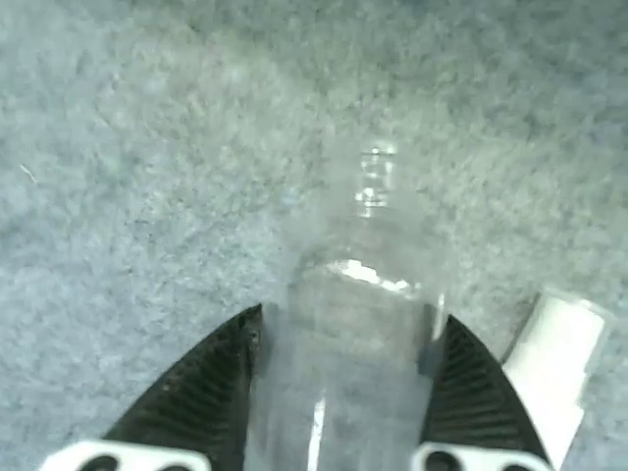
Q: Tell me how far it is between the held bottle near <354, 284> and the spot at <61, 306>. [cm]
A: 8.4 centimeters
Q: Tell me the distance from the camera to the held bottle near <354, 284>. [cm]
A: 11.7 centimeters
Q: From the camera's point of view, which is nearer: the spot at <188, 184> or the spot at <516, 414>?
A: the spot at <516, 414>
Q: Measured from the camera, is the spot at <61, 306> farther than the spot at <193, 404>? (yes/no)
A: yes
Q: How far off is the spot at <223, 191> from whoever took this picture (cm)?
A: 12.4 centimeters
Q: Along the viewing direction, how far away is the spot at <360, 109> (cm)?
A: 12.2 centimeters
Q: What's the camera's distance to the spot at <121, 145> (cm)?
A: 12.4 centimeters
Q: Find the real distance, not the image one, between the spot at <223, 191> and the spot at <193, 404>. [cm]
A: 5.8 centimeters
